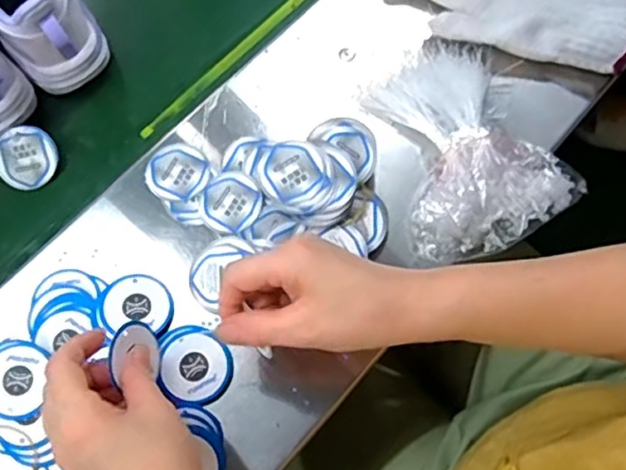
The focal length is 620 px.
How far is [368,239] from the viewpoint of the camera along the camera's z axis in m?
0.453

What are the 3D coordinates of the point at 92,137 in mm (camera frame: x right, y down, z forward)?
(-185, -82, 520)

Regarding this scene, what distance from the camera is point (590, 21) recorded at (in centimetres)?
50.8

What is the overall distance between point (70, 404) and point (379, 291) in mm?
177

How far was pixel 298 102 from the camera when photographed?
0.504 meters

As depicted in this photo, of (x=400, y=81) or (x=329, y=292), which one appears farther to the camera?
(x=400, y=81)

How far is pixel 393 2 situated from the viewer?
0.564 meters

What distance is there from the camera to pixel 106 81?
0.541 metres

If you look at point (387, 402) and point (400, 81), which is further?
point (387, 402)

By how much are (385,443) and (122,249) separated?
0.891ft

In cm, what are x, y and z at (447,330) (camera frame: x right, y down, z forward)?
(7.4, 5.2, 34.6)

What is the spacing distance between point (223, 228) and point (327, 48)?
0.182 metres

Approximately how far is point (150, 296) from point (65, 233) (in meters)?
0.088

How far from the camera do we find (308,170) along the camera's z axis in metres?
0.445

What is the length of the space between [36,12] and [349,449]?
41.7 cm

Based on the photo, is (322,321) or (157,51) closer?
(322,321)

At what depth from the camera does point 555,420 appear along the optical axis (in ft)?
1.555

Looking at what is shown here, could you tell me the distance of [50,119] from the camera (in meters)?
0.526

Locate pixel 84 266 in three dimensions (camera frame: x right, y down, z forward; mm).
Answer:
(-168, 23, 455)

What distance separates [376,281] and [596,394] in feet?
0.833

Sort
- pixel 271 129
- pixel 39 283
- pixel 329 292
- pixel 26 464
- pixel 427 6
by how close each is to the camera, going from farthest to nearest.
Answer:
pixel 427 6 → pixel 271 129 → pixel 39 283 → pixel 26 464 → pixel 329 292

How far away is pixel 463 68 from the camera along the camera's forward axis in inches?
19.66

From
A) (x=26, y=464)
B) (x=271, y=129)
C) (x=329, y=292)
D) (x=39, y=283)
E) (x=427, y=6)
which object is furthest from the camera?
(x=427, y=6)
